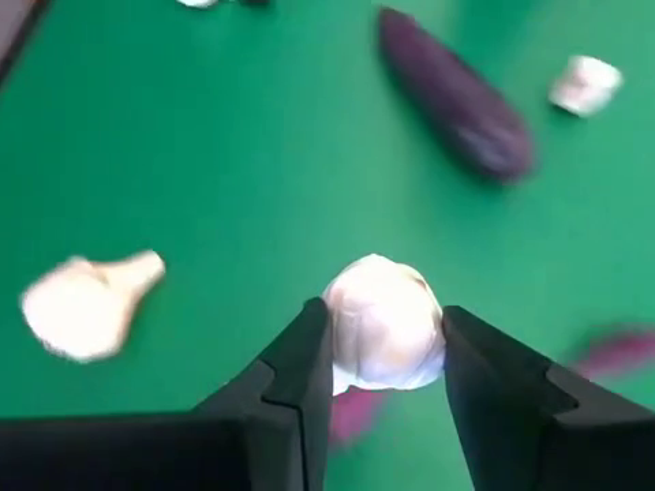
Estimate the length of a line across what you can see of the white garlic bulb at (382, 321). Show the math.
Real size ~ 3.3 cm
Endpoints: (377, 255), (389, 389)
Size in pixels = sqrt((389 - 377)**2 + (389 - 255)**2) = 135 px
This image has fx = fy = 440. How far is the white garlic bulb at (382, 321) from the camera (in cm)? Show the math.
Distance from the camera = focal length * real size / size in pixels = 440 * 3.3 / 135 = 10.8 cm
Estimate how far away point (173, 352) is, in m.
0.23
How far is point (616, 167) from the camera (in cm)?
29.0
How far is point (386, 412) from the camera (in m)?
0.23
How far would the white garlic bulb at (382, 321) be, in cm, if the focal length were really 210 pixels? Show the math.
Distance from the camera = focal length * real size / size in pixels = 210 * 3.3 / 135 = 5.1 cm
